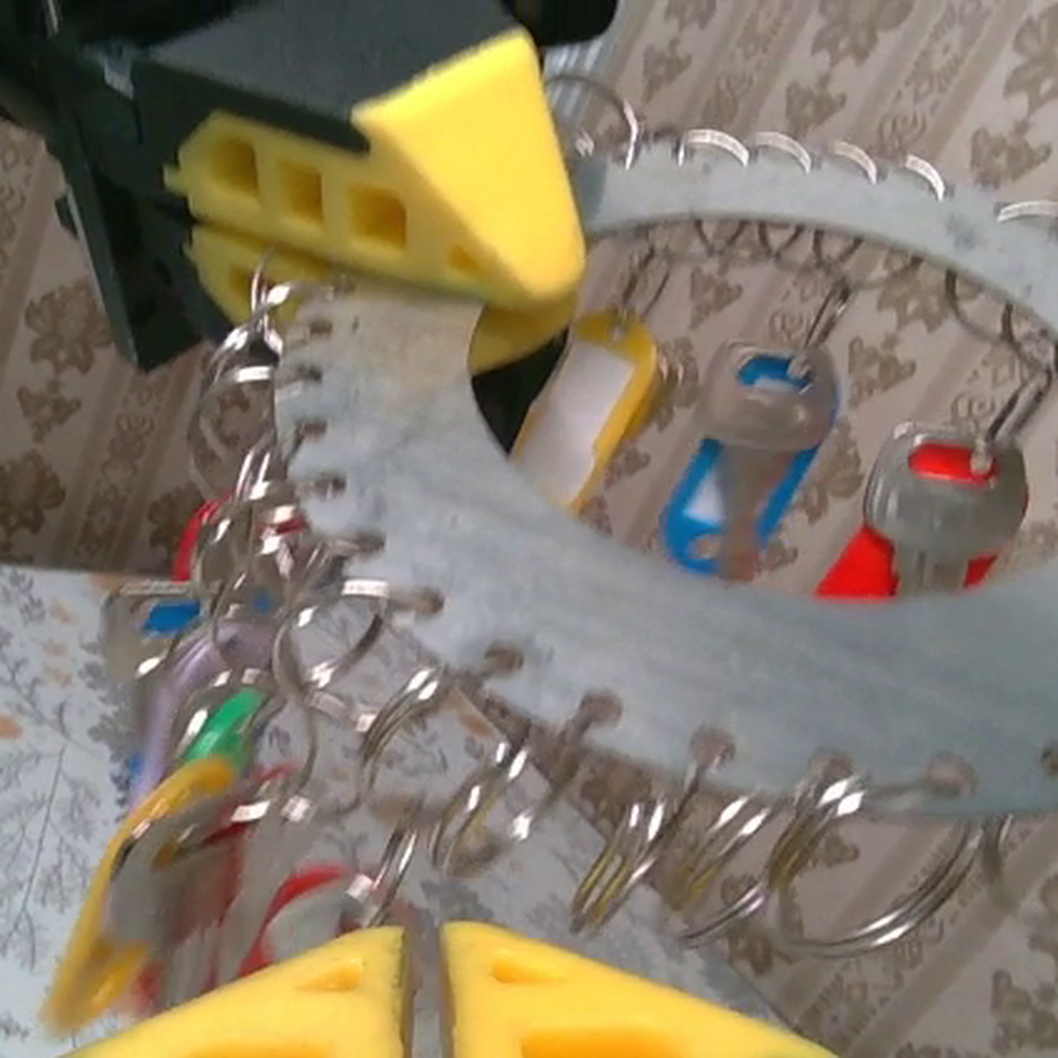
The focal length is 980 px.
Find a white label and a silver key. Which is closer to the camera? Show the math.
White label: pixel (555, 455), depth ≈ 19.2 cm
Silver key: pixel (939, 522), depth ≈ 15.9 cm
Depths: 15.9 < 19.2
Closer to the camera: silver key
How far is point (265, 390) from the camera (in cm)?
14.1
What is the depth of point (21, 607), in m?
0.642
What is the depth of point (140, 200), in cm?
17.5
